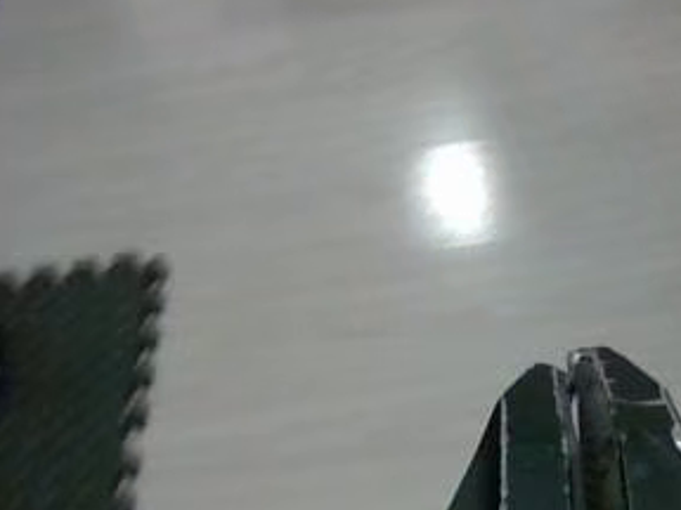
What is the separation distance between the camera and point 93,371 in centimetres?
110.1

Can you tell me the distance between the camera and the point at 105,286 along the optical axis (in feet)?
3.885

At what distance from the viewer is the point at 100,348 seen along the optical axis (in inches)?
44.21

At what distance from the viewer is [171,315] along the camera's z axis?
3.720 feet

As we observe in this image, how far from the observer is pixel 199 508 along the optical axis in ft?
3.150

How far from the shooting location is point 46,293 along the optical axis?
119.3cm

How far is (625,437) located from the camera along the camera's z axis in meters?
0.080

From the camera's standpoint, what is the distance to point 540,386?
0.094 metres
